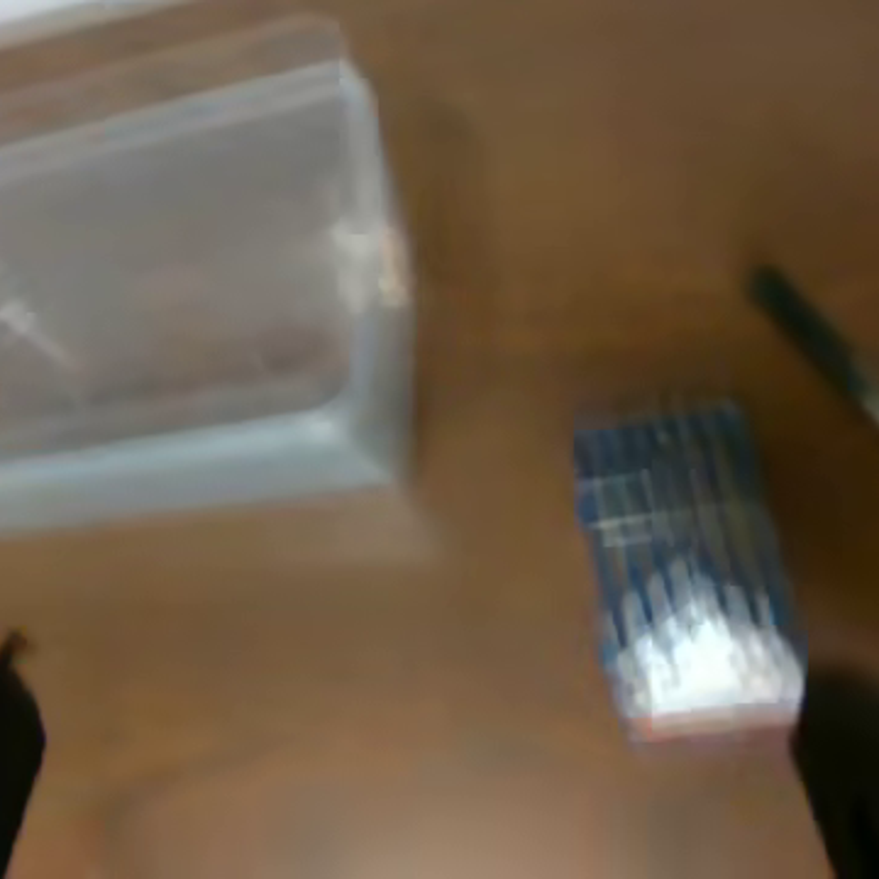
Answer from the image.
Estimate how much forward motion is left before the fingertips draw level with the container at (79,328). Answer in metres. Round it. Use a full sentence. Looking down the gripper's axis, the fingertips are behind the container at (79,328) by 0.37 metres.
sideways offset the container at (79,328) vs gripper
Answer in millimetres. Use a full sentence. Measured sideways from the fingers, the position of the container at (79,328) is 194 millimetres to the left.
